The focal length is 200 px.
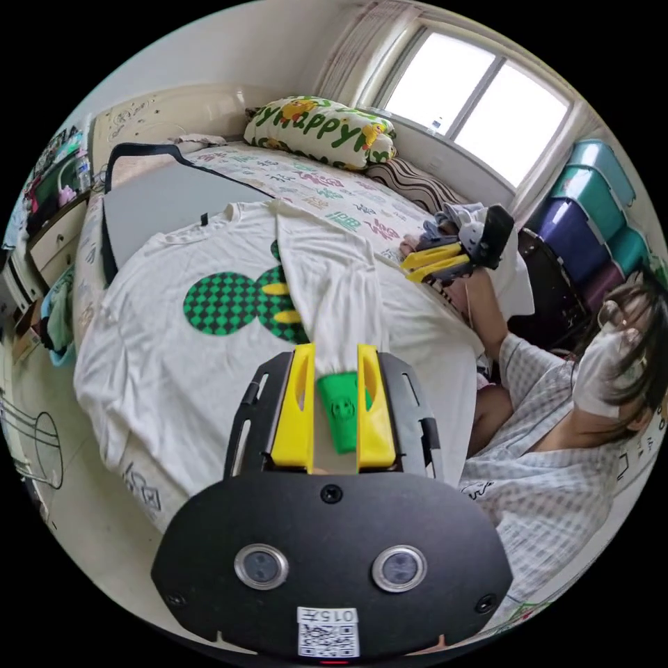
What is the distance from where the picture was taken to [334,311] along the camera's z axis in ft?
0.933

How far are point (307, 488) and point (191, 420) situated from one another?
7.52 inches

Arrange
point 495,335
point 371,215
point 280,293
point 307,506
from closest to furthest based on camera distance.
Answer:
1. point 307,506
2. point 280,293
3. point 495,335
4. point 371,215

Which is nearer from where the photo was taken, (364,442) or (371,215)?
(364,442)

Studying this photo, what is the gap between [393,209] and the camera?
27.96 inches

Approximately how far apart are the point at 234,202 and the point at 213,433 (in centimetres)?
52.4

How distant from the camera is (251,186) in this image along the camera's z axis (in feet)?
1.545

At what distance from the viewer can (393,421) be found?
0.072m

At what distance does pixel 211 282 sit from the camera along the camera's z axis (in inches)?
9.79

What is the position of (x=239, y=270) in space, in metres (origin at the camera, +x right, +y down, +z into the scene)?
(-0.152, -0.111, 0.276)

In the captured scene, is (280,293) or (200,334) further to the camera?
(280,293)

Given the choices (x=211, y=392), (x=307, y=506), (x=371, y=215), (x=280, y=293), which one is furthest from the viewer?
(x=371, y=215)

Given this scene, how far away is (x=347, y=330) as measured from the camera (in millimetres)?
273

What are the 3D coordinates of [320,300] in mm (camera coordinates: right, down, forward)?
(-23, -60, 289)

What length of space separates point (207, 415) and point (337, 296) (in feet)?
0.795

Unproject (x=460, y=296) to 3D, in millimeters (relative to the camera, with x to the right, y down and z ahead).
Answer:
(333, -118, 451)

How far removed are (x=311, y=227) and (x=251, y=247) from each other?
0.152 meters

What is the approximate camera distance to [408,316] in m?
0.343

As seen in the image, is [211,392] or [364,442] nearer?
[364,442]

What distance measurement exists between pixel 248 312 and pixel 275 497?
239mm

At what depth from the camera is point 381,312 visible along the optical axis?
0.322 metres

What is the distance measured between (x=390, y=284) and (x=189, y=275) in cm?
36.3

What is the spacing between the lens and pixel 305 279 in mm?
302
